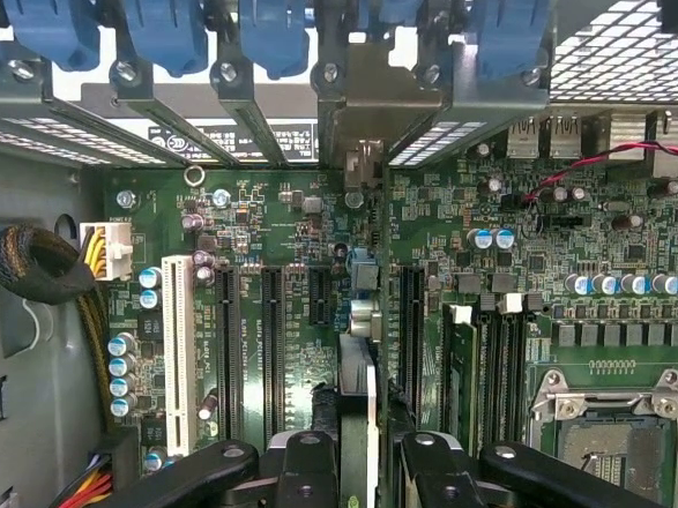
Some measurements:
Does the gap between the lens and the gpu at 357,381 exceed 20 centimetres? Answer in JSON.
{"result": false}
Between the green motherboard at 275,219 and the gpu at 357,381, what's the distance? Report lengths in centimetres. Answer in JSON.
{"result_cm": 8.9}
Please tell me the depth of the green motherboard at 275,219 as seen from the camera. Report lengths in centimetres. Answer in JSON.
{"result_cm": 20.1}
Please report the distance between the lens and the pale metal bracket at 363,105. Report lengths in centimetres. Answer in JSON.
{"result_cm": 9.5}
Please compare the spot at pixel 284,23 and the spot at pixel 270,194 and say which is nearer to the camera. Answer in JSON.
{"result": "spot at pixel 284,23"}
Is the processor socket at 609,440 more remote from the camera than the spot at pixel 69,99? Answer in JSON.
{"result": true}
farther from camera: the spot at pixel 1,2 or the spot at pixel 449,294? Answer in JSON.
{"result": "spot at pixel 449,294"}
